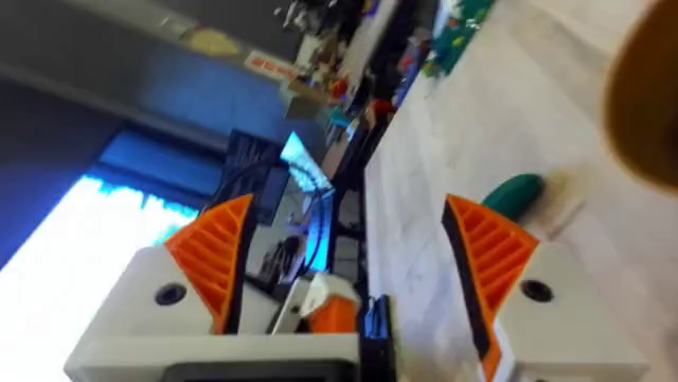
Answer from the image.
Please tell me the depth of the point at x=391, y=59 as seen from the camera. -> 1.20 m
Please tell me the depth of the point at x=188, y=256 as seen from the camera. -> 0.14 m
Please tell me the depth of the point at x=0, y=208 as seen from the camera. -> 2.37 m
